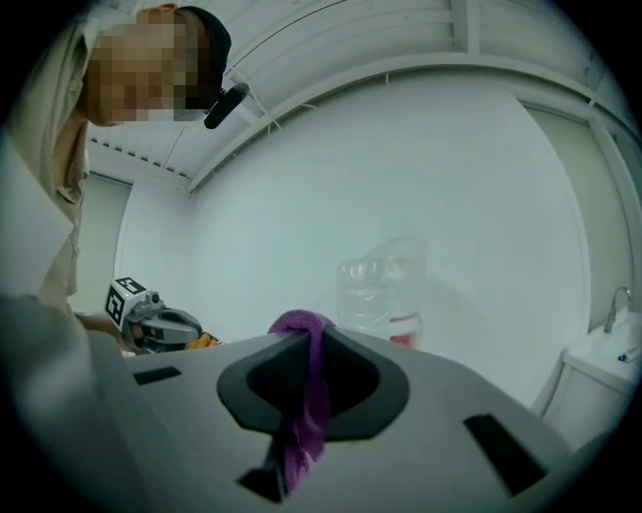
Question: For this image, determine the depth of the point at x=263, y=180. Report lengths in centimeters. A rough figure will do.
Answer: Roughly 117cm from the viewpoint.

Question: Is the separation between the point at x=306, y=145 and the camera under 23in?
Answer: No.

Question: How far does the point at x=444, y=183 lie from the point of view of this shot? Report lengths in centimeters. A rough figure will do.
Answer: About 54cm.

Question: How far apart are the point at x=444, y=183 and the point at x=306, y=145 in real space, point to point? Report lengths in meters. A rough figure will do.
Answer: My estimate is 0.95m.

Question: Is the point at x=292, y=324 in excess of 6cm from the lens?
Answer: Yes.

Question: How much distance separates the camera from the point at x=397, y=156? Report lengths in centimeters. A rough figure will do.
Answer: Looks like 66cm.

